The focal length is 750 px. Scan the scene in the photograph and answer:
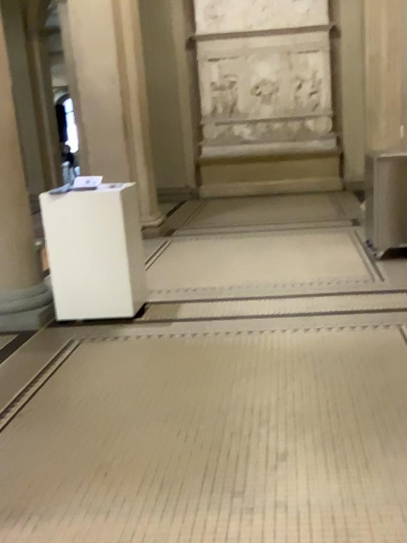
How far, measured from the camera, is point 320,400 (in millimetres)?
3886

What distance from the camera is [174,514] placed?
2858 millimetres

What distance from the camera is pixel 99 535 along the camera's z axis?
275 centimetres

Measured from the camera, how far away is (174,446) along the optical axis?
347 cm

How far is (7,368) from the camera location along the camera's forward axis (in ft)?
15.9

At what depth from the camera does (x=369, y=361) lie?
14.4 feet

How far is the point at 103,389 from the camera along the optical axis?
4304 mm
